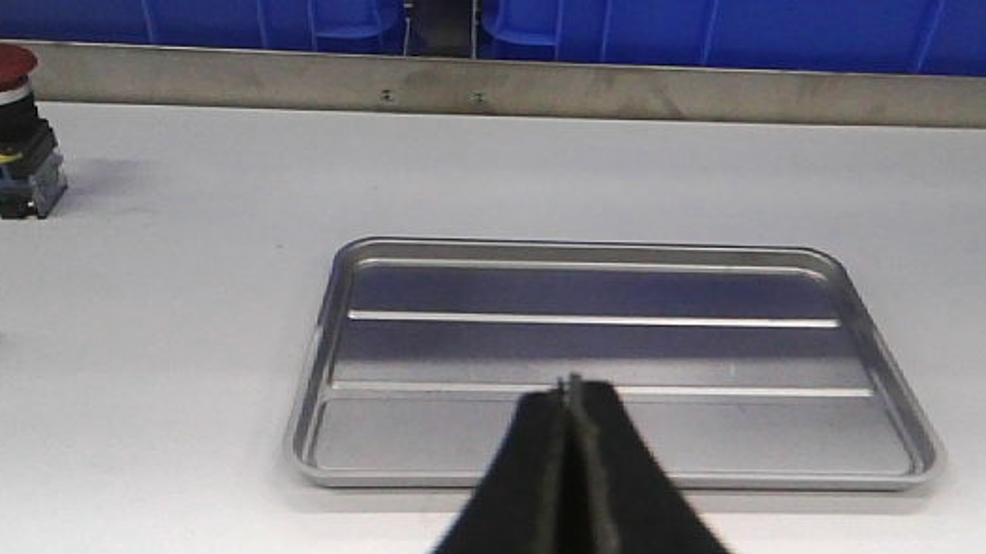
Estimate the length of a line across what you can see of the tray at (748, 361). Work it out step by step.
Actual size ≈ 23.9 cm
Opposite edges: (309, 362), (895, 366)
Size in pixels = sqrt((895 - 309)^2 + (366 - 362)^2) = 586 px
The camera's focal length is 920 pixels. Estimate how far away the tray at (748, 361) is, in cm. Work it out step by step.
Distance from the camera = focal length * actual size / size in pixels = 920 * 23.9 / 586 = 37.5 cm
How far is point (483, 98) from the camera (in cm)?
57.9
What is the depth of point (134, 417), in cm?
34.4
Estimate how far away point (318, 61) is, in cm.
55.9
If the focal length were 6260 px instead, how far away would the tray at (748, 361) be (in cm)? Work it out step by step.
Distance from the camera = focal length * actual size / size in pixels = 6260 * 23.9 / 586 = 255.3 cm
